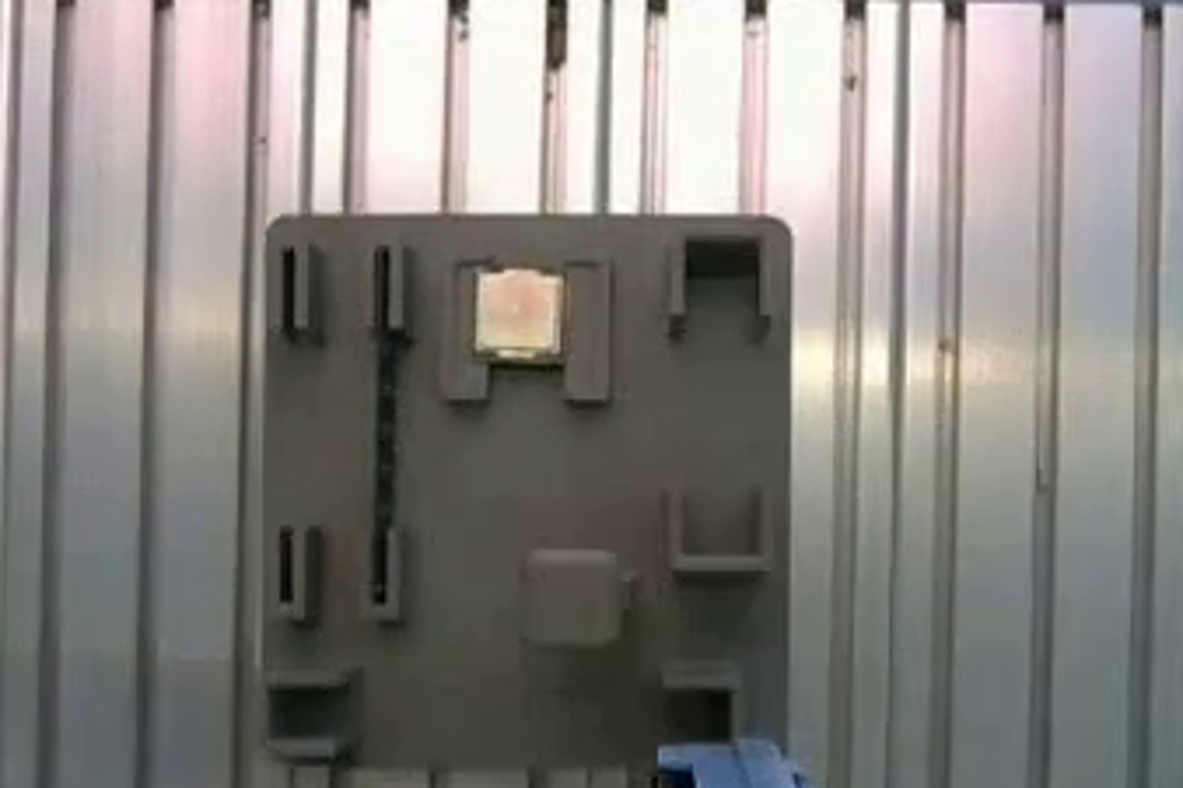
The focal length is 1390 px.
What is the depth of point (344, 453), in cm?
54.8
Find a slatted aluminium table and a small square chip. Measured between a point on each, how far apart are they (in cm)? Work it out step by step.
Slatted aluminium table: at (1177, 415), depth: about 55.3 cm
Small square chip: at (519, 309), depth: about 53.5 cm
Offset in the image plane: about 26.3 cm
Depth offset = 55.3 - 53.5 = 1.8 cm
Straight-line distance = sqrt(offset in the image plane^2 + depth offset^2) = sqrt(26.3^2 + 1.8^2) = 26.4 cm
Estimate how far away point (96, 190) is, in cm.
55.7
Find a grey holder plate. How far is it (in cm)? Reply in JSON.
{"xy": [481, 464], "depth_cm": 54.8}
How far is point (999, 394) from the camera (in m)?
0.55
